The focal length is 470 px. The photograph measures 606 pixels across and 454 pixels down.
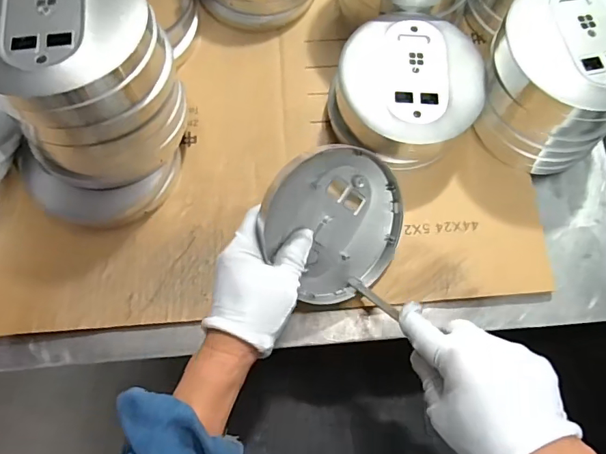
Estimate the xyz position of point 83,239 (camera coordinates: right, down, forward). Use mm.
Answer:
(-202, 11, 452)

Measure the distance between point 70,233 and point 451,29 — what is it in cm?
39.9

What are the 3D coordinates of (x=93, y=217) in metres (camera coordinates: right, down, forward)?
(-0.192, -0.009, 0.451)

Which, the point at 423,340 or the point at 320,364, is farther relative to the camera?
the point at 320,364

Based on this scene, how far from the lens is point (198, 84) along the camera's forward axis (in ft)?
1.614

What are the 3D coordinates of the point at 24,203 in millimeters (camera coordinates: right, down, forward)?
(-256, -23, 454)

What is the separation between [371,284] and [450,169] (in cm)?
14.2

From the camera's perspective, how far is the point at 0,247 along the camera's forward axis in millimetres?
449

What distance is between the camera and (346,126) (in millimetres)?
447

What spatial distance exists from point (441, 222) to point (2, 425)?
109.1cm

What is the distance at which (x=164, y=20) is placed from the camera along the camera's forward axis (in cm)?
46.3

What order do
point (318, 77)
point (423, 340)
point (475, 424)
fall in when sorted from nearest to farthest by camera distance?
point (475, 424)
point (423, 340)
point (318, 77)

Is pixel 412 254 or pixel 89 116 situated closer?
pixel 89 116

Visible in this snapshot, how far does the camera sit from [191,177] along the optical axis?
471 millimetres

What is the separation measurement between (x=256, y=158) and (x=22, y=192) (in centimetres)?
21.7

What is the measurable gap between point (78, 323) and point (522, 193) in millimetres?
429

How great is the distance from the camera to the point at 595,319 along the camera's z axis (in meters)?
0.425

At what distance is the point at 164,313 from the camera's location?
0.439m

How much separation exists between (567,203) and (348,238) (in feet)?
0.741

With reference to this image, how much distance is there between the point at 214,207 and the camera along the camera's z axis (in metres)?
0.466

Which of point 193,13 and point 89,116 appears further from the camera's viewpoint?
point 193,13

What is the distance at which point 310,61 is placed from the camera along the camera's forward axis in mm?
501

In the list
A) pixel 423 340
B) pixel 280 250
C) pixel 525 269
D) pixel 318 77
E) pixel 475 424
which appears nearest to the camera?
pixel 475 424
